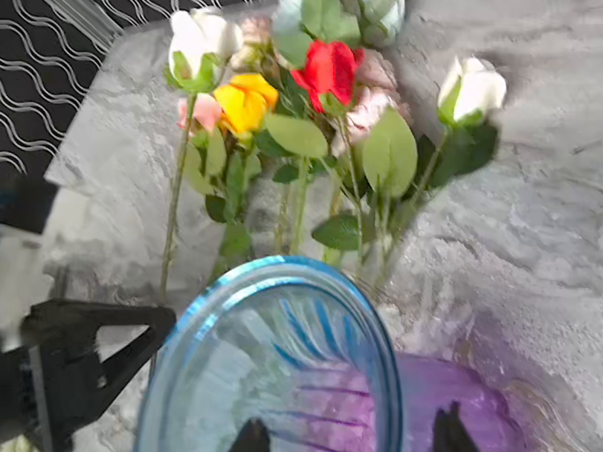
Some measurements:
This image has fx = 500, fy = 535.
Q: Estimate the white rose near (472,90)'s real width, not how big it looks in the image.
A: About 5.3 centimetres, judging by the image.
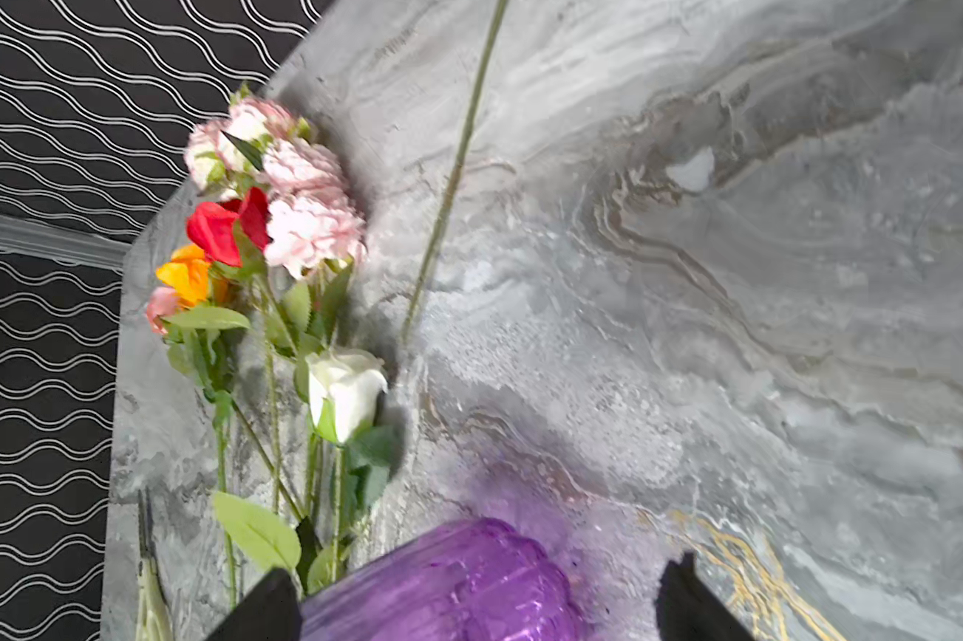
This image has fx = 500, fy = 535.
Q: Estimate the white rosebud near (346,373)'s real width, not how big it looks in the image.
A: About 4.4 centimetres, judging by the image.
